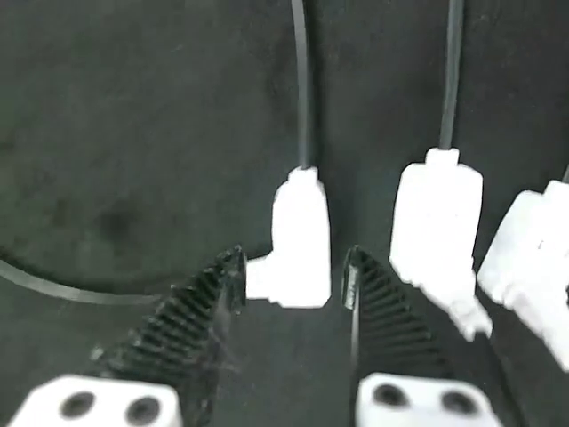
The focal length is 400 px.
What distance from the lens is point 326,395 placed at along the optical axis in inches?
8.54

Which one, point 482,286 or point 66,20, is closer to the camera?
point 66,20

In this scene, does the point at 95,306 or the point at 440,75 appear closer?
the point at 440,75

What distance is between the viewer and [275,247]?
170 mm

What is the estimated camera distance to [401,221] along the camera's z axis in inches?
6.79

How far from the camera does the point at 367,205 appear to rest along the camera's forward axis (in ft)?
0.590

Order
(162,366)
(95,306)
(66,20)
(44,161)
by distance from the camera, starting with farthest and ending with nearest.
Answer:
1. (95,306)
2. (44,161)
3. (66,20)
4. (162,366)

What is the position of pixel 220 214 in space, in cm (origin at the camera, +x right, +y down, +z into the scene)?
(-2.7, 0.4, 18.3)

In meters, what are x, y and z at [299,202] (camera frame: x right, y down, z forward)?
(0.008, -0.002, 0.156)

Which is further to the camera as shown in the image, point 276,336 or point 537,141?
point 276,336

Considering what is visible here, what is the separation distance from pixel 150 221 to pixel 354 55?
113 millimetres

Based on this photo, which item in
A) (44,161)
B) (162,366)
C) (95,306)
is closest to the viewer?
(162,366)

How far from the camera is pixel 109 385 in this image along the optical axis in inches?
3.02

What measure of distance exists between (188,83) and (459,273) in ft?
0.439

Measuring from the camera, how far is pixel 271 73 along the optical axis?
0.528ft

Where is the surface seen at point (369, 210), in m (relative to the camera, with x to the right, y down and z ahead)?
(0.040, 0.002, 0.181)

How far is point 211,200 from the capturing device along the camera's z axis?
7.11 inches

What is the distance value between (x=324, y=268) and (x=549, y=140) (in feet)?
0.355

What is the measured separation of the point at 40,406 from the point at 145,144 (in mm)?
119

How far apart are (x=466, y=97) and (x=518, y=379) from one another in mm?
149

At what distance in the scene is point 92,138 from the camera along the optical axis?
17.2cm

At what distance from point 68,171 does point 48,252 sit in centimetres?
4.3

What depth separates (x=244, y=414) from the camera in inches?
8.77
